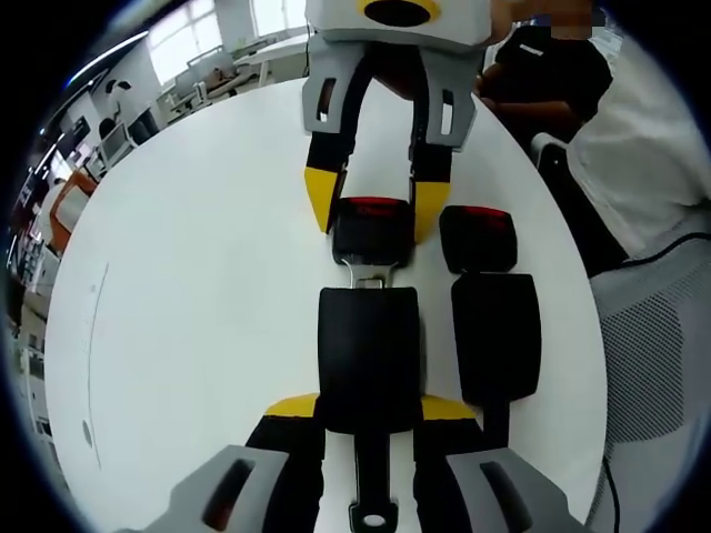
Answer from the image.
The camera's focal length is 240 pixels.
camera-to-spot at <440, 374> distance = 4.9 in
viewer distance to the spot at <201, 393> = 4.6 in
the spot at <338, 141> distance from lens = 4.7 in
dist the spot at <338, 141> to the spot at <253, 143> = 7.1 in
Euclidean distance the spot at <440, 374> to the spot at <334, 250> = 3.9 in
range to the spot at <334, 250> = 5.6 in
distance camera to the spot at <436, 345> = 5.2 in
